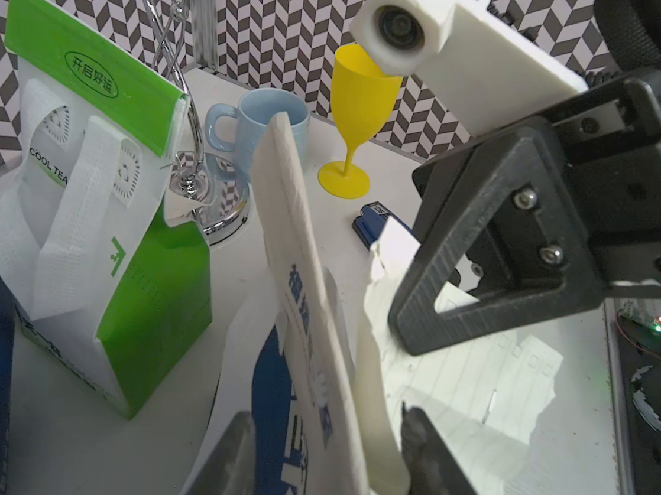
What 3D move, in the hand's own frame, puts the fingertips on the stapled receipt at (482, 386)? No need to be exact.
Shift 2 inches to the right, 1 inch down and 1 inch forward.
